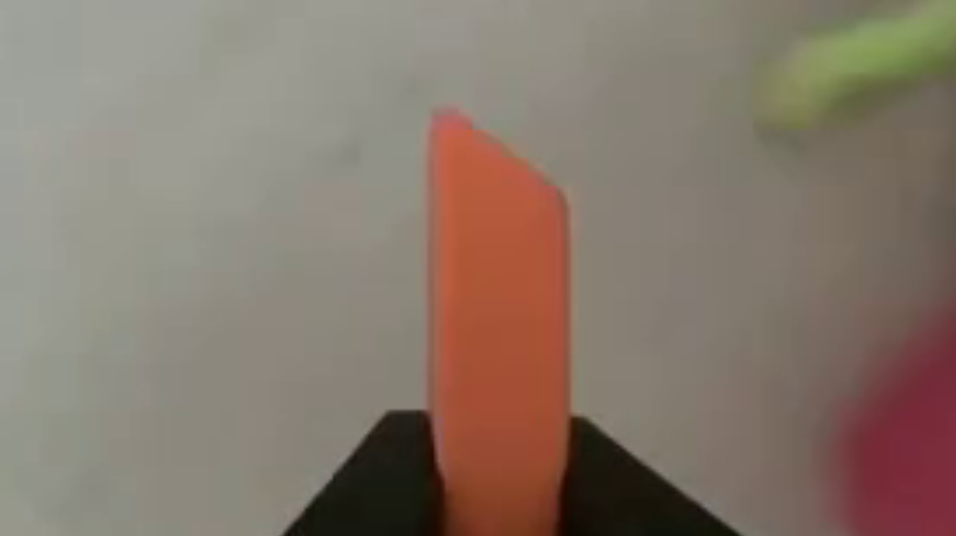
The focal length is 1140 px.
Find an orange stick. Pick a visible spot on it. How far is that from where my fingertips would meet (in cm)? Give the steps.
Where the fingertips would meet: at (476, 465), depth ≈ 11.0 cm
Orange stick: at (492, 383), depth ≈ 9.3 cm
Ahead = object depth - fingertip depth = 9.3 - 11.0 = -1.7 cm
Right of the fingertips ≈ 0.0 cm
Down from the fingertips ≈ -1.0 cm
Distance = sqrt(ahead^2 + right^2 + down^2) = sqrt((-1.7)^2 + 0.0^2 + (-1.0)^2) = 2.0 cm
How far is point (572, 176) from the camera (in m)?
0.221
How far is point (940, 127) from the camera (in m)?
0.233
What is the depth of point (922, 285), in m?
0.234
